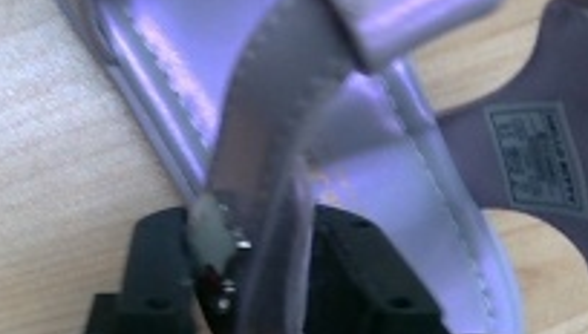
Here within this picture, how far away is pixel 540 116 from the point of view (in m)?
0.10

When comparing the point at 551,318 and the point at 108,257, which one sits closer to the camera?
the point at 108,257

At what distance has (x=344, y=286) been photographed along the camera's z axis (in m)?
0.09

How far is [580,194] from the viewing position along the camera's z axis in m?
0.10

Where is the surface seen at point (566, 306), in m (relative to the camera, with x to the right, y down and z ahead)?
(0.063, 0.034, 0.158)

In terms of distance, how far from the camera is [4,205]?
0.13 m

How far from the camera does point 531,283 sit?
0.15 meters

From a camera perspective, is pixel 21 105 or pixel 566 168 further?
pixel 21 105

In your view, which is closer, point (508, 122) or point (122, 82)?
point (508, 122)

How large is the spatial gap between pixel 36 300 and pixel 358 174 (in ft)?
0.25

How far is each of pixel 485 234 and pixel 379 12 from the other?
8.6 cm

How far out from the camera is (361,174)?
0.427 ft

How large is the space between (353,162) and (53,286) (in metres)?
0.07

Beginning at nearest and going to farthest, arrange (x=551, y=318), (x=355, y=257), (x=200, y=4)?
(x=355, y=257) < (x=200, y=4) < (x=551, y=318)

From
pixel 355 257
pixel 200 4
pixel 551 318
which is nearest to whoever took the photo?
pixel 355 257

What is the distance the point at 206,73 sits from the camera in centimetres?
13.2

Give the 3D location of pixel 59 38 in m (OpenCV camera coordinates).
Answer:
(-0.052, -0.028, 0.134)

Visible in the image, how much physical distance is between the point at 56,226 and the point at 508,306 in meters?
0.10

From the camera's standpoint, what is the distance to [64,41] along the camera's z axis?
0.13 meters

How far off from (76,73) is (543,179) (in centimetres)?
9.4

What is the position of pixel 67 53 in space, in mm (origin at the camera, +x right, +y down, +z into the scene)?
(-50, -25, 135)

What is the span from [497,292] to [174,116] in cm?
7.6

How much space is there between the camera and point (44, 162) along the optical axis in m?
0.13
